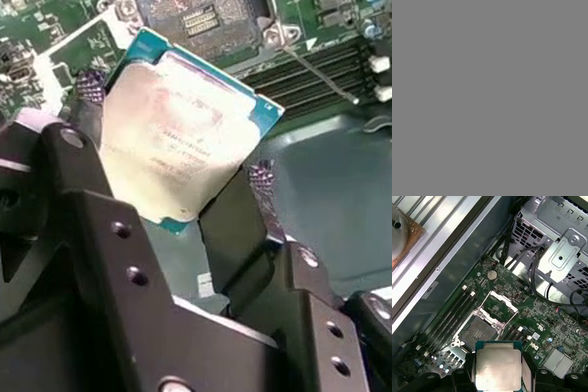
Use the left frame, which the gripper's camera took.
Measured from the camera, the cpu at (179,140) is 14.4 cm away.
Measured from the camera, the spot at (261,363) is 8.8 cm away.
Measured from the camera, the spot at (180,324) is 7.5 cm away.
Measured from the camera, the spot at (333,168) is 31.6 cm away.
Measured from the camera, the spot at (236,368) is 8.3 cm away.
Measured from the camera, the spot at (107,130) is 14.0 cm away.
